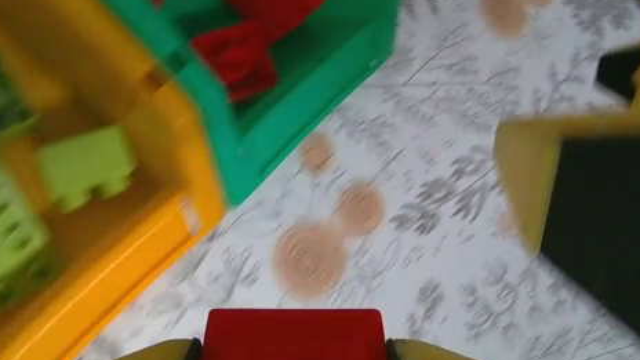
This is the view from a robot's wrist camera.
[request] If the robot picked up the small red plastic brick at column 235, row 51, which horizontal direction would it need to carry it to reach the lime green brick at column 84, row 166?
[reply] left
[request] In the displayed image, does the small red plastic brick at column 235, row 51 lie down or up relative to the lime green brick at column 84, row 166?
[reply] up
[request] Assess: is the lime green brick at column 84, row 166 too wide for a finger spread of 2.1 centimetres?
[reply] yes
